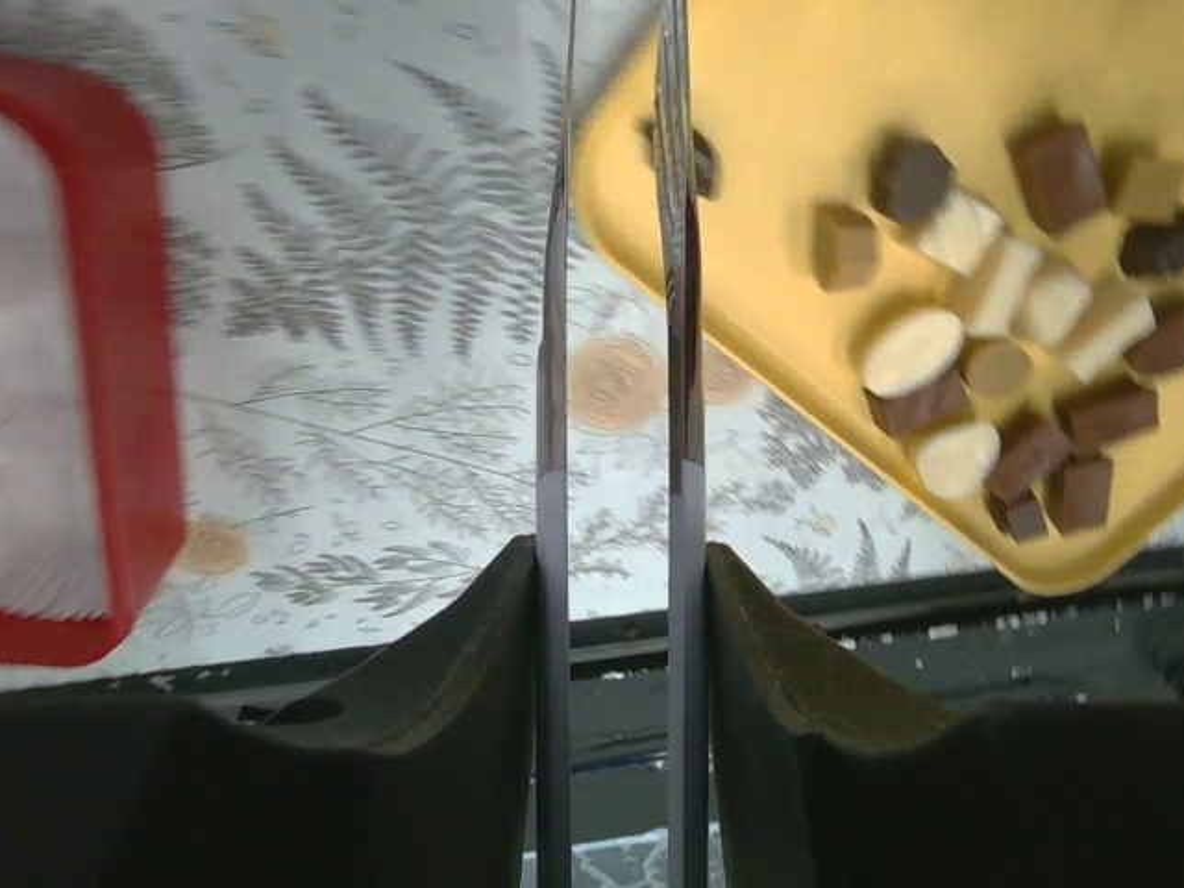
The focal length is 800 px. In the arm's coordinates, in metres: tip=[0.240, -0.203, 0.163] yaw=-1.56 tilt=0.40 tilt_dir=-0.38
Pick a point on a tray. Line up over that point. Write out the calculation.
Tray: pixel (822, 74)
Spot straight below the gripper: (626, 553)
Gap right in the image ~ 0.086 m
Gap up in the image ~ 0.072 m
Image right, in the arm's axes = (cos(yaw), sin(yaw)) = (cos(-1.56), sin(-1.56)) = (0.011, -1.000)
Image up, in the arm's axes = (-sin(yaw), cos(yaw)) = (1.000, 0.011)
Move = gap right * image right + gap up * image up = 0.086 * (0.011, -1.000) + 0.072 * (1.000, 0.011) = (0.073, -0.085) m
New position = tip + move = (0.240, -0.203) + (0.073, -0.085) = (0.313, -0.288) m
Distance to move = sqrt(0.073**2 + (-0.085)**2) = 0.112 m
Lined up already (within 0.02 m)? 0.112 >= 0.02, so no
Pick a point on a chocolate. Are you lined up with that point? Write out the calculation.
Chocolate: pixel (1057, 171)
Spot straight below the gripper: (626, 553)
Gap right in the image ~ 0.165 m
Gap up in the image ~ 0.044 m
Image right, in the arm's axes = (cos(yaw), sin(yaw)) = (cos(-1.56), sin(-1.56)) = (0.011, -1.000)
Image up, in the arm's axes = (-sin(yaw), cos(yaw)) = (1.000, 0.011)
Move = gap right * image right + gap up * image up = 0.165 * (0.011, -1.000) + 0.044 * (1.000, 0.011) = (0.046, -0.165) m
New position = tip + move = (0.240, -0.203) + (0.046, -0.165) = (0.286, -0.368) m
Distance to move = sqrt(0.046**2 + (-0.165)**2) = 0.171 m
Lined up (within 0.02 m)? 0.171 >= 0.02, so no
